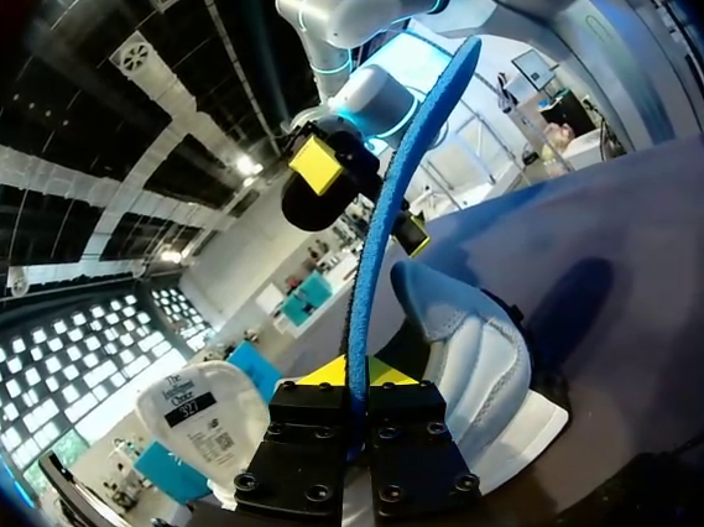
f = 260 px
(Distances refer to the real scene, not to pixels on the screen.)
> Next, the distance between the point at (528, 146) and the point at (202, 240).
approximately 26.2ft
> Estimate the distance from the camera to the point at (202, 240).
approximately 22.4ft
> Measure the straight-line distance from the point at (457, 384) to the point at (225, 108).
approximately 20.8ft
